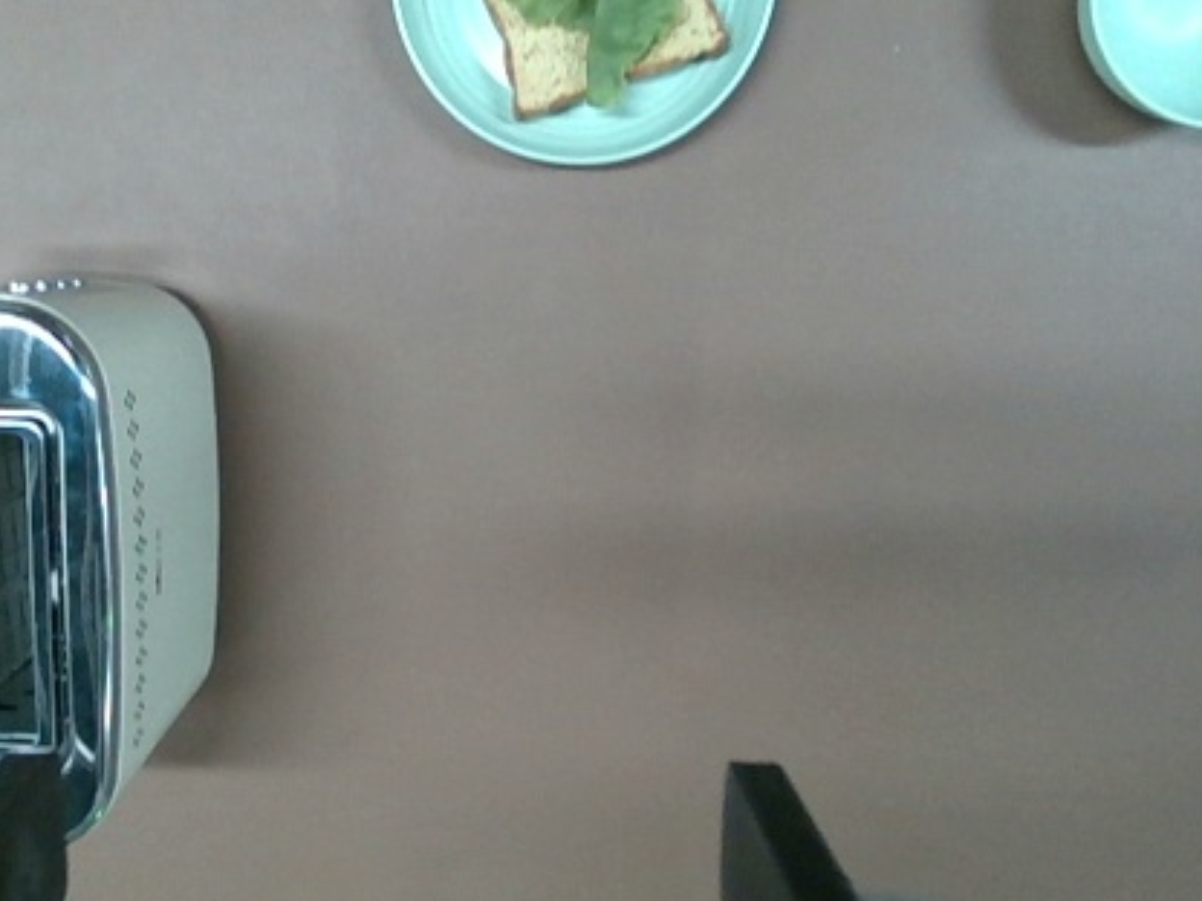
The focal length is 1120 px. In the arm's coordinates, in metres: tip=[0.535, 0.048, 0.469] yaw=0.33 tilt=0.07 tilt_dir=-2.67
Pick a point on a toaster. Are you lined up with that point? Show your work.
Toaster: at (41, 417)
Where the gripper would land: (504, 426)
Offset right in the image ≈ -0.187 m
Offset up in the image ≈ 0.028 m
Image right, in the arm's axes = (cos(yaw), sin(yaw)) = (cos(0.33), sin(0.33)) = (0.946, 0.324)
Image up, in the arm's axes = (-sin(yaw), cos(yaw)) = (-0.324, 0.946)
Move = offset right × image right + offset up × image up = -0.187 × (0.946, 0.324) + 0.028 × (-0.324, 0.946) = (-0.186, -0.034) m
New position = tip + move = (0.535, 0.048) + (-0.186, -0.034) = (0.349, 0.014) m
Distance to move = √((-0.186)² + (-0.034)²) = 0.189 m
Lined up (within 0.02 m)? 0.189 ≥ 0.02, so no
